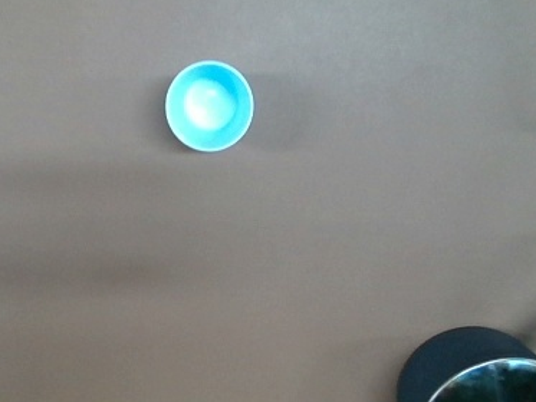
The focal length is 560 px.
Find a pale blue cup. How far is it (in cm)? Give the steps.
Location: (207, 99)
Opposite edges: (189, 66), (229, 146)
Span in pixels = sqrt((229 - 189)**2 + (146 - 66)**2) = 89 px
True span ~ 8.6 cm
Distance = focal length * true span / span in pixels = 560 * 8.6 / 89 = 54.1 cm
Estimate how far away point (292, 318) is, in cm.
62.9
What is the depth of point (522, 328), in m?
0.617
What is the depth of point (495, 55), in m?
0.542
